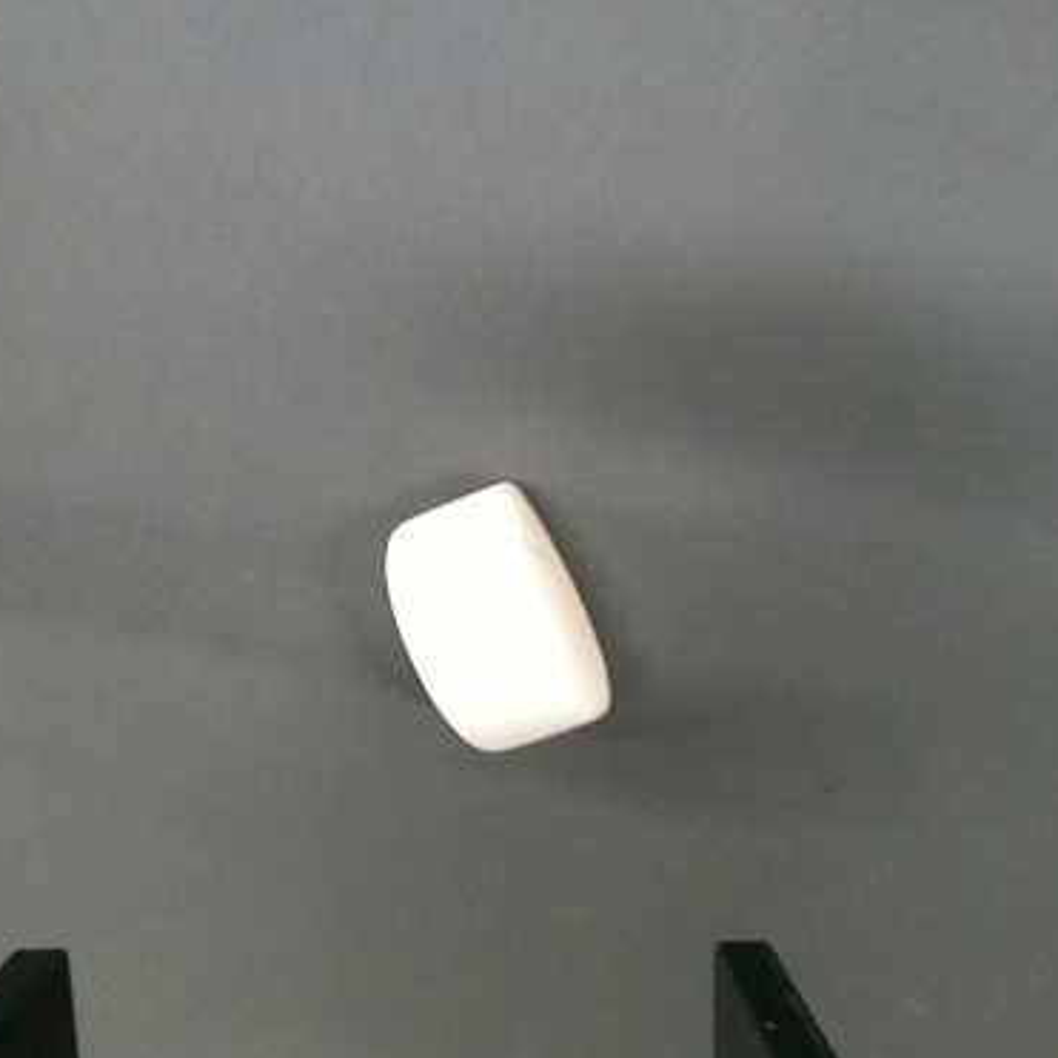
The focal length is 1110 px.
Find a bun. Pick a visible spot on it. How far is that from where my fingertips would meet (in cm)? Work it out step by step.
Where the fingertips would meet: pixel (398, 1017), depth ≈ 16.4 cm
Bun: pixel (494, 620), depth ≈ 25.2 cm
Ahead = object depth - fingertip depth = 25.2 - 16.4 = 8.8 cm
Right of the fingertips ≈ 1.6 cm
Down from the fingertips ≈ -5.8 cm
Straight-line distance = √(ahead² + right² + down²) = √(8.8² + 1.6² + (-5.8)²) = 10.7 cm
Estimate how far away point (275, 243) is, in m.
0.247
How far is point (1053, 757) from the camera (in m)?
0.282
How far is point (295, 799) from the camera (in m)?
0.313
